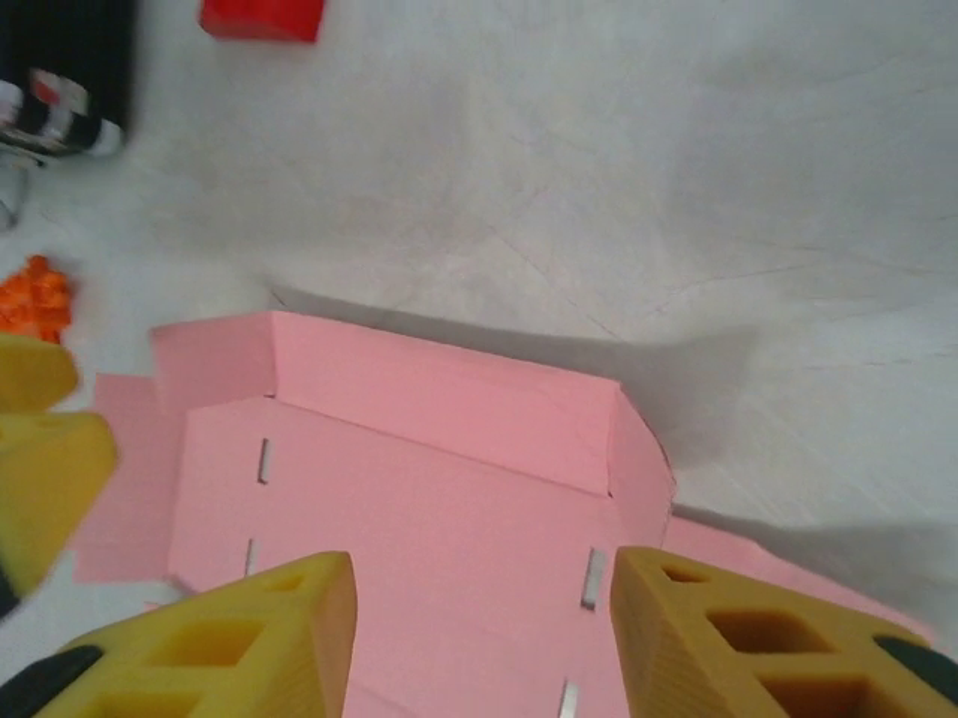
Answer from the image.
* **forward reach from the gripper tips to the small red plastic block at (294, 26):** 210 mm
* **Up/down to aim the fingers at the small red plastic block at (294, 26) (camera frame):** Up
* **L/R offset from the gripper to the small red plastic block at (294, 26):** 76 mm to the left
